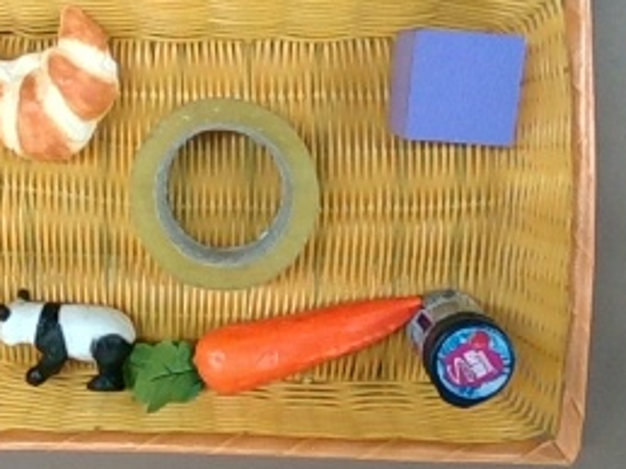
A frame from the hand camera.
**Question:** Which would be easier to squeeze onto a nearly full shelf, the tape or the basket @ 291,37?
a. the basket
b. the tape
**Answer:** b. the tape

**Question:** If the wrist turned the camera away from the tape, would it be turning right or left?
a. right
b. left
**Answer:** a. right

**Question:** Where should a highlight box go to cover the tape, left or right?
a. left
b. right
**Answer:** a. left

**Question:** The tape is bigger than the basket @ 291,37 in real life: true or false?
a. false
b. true
**Answer:** a. false

